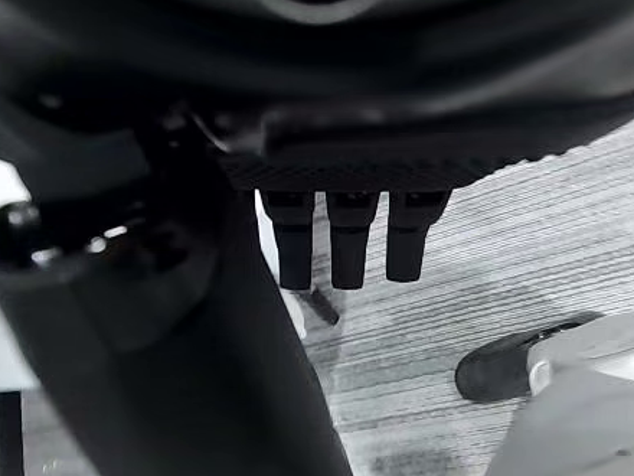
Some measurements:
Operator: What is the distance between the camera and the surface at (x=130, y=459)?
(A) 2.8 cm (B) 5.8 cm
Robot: (B)
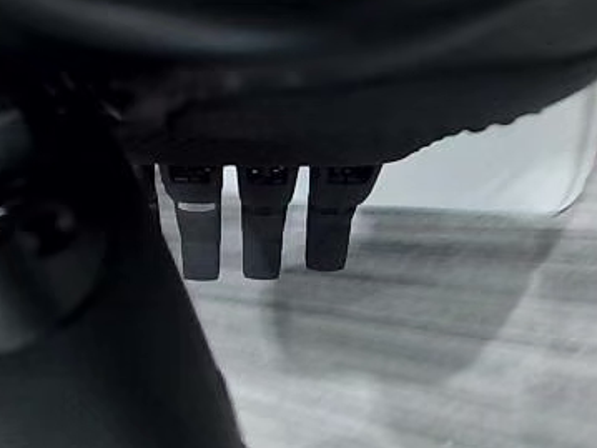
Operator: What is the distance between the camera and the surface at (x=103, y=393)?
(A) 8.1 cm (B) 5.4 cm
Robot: (B)
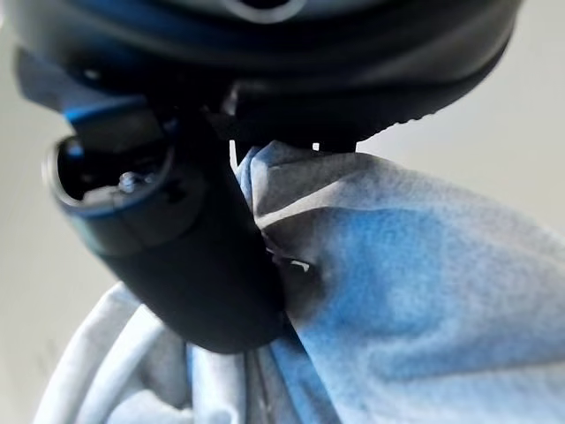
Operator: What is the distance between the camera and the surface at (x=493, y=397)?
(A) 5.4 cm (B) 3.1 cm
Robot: (A)
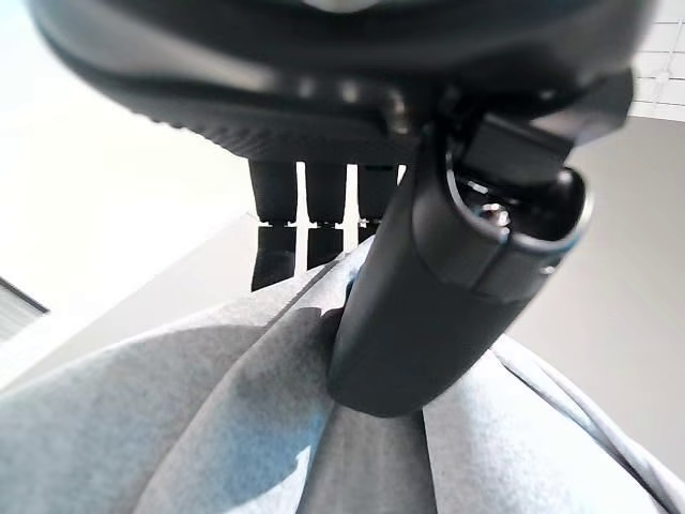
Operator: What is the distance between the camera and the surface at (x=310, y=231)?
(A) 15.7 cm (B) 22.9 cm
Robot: (A)
